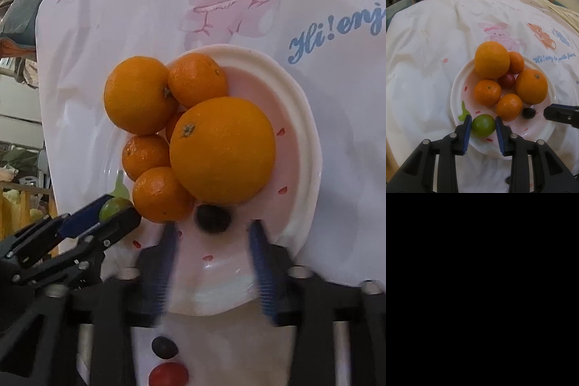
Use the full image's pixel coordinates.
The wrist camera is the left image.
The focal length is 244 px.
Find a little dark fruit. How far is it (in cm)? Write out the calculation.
Pixel: (213, 217)
Endpoints: (194, 216), (232, 223)
Apparent span = √((232 - 194)² + (223 - 216)²) = 39 px
Real span ≈ 2.6 cm
Distance = focal length · real span / apparent span = 244 · 2.6 / 39 = 16.3 cm
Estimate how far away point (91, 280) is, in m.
0.115
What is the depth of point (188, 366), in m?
0.155
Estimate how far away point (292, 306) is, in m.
0.065
